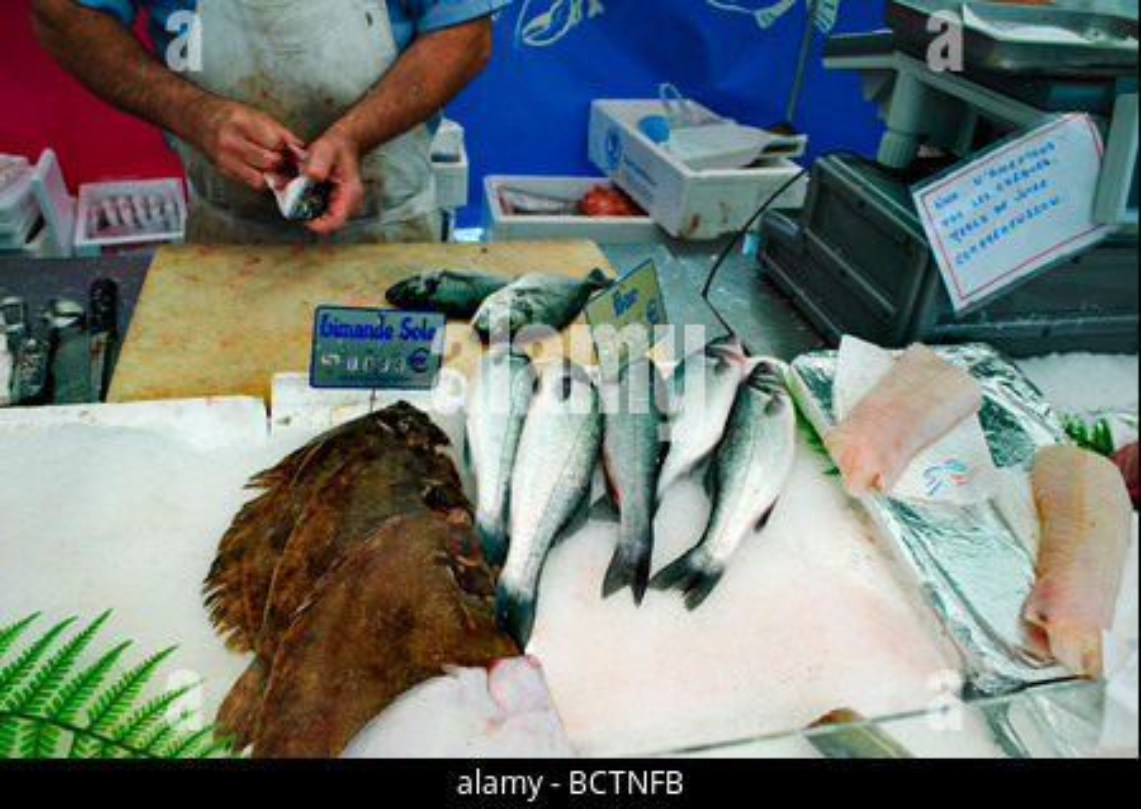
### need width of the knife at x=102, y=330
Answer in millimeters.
29 mm

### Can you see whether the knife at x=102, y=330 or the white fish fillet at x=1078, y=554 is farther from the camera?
the knife

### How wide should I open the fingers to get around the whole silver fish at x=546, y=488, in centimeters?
8.0 cm

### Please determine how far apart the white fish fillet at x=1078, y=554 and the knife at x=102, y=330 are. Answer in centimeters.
123.4 cm

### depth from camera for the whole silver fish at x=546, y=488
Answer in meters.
1.003 m

